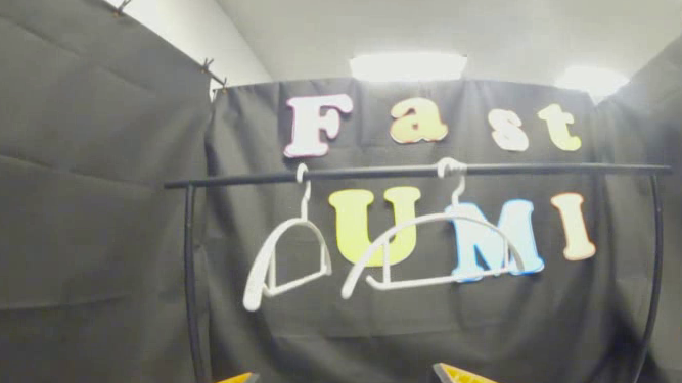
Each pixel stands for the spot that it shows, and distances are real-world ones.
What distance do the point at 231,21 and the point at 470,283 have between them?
2589 millimetres

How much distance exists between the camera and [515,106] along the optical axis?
1.304m

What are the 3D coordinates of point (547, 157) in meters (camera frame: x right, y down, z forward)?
(0.872, -0.173, 1.181)

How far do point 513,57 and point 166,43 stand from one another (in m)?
2.951

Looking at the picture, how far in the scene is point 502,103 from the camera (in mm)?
1313

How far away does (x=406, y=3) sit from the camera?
2085mm

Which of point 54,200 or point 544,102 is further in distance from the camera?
point 544,102

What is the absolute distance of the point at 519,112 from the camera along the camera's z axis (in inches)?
50.70

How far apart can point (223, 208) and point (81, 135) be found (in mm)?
606

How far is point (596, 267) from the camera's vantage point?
96.7 centimetres

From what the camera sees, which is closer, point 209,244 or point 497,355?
point 497,355

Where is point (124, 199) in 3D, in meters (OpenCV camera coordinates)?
(-0.642, 0.019, 0.818)

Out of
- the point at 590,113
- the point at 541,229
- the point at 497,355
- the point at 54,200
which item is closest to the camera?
the point at 54,200

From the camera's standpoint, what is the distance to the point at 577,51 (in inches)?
88.43

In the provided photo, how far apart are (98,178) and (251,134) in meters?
0.668

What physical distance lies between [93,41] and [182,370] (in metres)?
1.241

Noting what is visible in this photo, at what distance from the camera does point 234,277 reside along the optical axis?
106.1cm

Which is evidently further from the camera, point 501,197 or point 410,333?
point 501,197

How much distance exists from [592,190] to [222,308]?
1.570 m

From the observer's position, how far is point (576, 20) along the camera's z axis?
6.000ft

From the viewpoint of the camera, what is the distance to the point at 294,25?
7.841 ft

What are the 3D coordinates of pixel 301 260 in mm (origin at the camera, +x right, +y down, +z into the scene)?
(-138, 273, 1100)

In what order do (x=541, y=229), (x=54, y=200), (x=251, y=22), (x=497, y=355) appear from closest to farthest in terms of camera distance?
(x=54, y=200)
(x=497, y=355)
(x=541, y=229)
(x=251, y=22)
